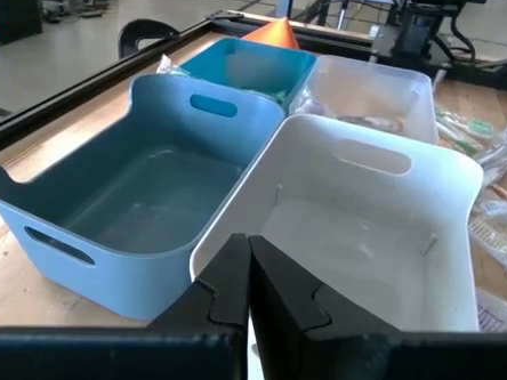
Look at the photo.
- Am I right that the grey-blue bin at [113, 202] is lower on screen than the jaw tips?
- no
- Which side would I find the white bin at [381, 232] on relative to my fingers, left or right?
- right
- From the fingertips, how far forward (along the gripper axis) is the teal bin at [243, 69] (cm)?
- 42.8 cm
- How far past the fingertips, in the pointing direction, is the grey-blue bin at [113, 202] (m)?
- 0.197 m
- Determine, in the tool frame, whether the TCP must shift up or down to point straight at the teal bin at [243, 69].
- up
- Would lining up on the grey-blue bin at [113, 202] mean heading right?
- no
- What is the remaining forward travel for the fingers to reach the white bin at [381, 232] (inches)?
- 7.0 in
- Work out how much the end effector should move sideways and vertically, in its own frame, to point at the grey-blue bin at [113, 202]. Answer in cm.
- left by 9.5 cm / down by 5.9 cm
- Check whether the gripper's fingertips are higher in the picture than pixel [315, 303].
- yes
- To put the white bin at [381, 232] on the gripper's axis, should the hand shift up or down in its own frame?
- down
